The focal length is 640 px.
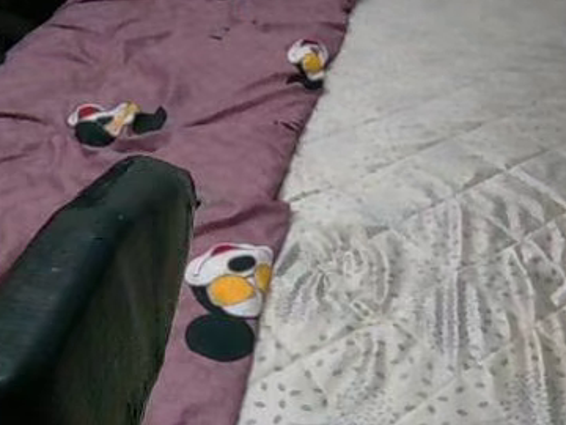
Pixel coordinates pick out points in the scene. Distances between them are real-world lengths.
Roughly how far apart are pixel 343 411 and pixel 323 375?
3.8cm

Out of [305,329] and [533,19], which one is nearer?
[305,329]

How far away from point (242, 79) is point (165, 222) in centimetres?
83.5

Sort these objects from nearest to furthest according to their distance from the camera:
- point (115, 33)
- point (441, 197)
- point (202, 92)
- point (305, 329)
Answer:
1. point (305, 329)
2. point (441, 197)
3. point (202, 92)
4. point (115, 33)

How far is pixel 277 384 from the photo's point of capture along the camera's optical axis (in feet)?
1.818

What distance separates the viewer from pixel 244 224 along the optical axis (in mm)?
673

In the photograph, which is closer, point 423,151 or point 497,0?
point 423,151

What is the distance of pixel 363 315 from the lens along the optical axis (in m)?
0.612

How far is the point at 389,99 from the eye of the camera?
0.933 m

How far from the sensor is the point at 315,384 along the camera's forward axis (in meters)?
0.554

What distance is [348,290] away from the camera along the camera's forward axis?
636mm

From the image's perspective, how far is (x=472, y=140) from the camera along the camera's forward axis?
2.772 feet

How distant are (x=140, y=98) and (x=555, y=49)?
0.732 metres

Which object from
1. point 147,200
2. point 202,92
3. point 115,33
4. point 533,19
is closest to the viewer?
point 147,200

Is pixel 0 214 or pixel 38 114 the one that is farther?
pixel 38 114

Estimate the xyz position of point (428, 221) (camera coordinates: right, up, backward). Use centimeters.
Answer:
(16.3, -0.9, -71.5)

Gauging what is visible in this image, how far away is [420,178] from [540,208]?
0.478ft

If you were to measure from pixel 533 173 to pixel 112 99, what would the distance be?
55.2cm

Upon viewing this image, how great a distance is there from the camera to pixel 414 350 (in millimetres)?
577

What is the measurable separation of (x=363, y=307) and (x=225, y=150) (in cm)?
26.4

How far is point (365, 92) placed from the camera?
0.949 meters

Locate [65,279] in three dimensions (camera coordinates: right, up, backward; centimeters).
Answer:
(-2.1, -0.6, -6.7)

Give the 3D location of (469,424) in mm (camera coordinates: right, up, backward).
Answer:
(148, -167, -518)
